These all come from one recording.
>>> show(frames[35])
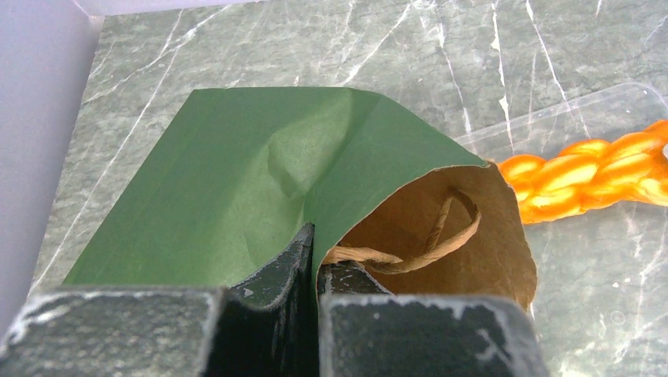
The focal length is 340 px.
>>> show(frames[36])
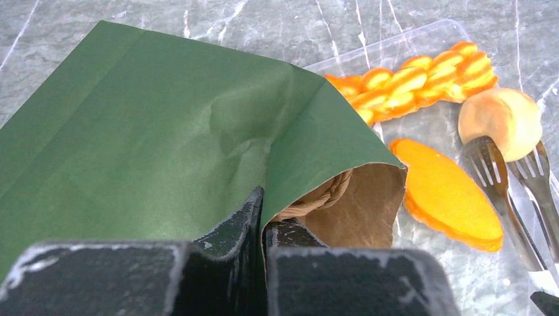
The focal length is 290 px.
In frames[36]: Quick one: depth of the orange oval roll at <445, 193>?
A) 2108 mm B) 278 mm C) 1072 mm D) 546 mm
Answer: B
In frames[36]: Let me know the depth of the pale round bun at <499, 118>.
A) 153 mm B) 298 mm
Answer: B
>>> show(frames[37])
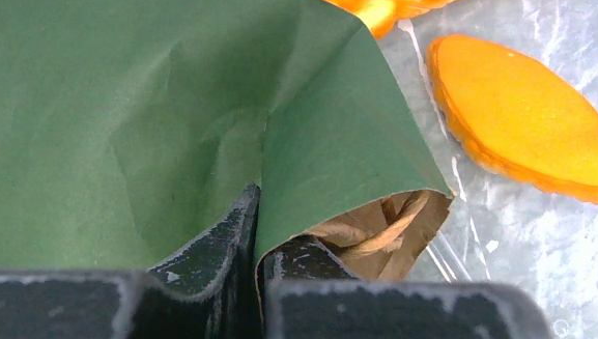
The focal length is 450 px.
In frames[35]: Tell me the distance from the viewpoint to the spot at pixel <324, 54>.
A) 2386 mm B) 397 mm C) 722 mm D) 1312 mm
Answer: B
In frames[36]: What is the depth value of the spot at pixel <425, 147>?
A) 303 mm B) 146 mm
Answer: A
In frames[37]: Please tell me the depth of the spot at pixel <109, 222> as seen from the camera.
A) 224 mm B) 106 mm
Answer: A
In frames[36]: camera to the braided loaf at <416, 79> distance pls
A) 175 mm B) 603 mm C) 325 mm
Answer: C
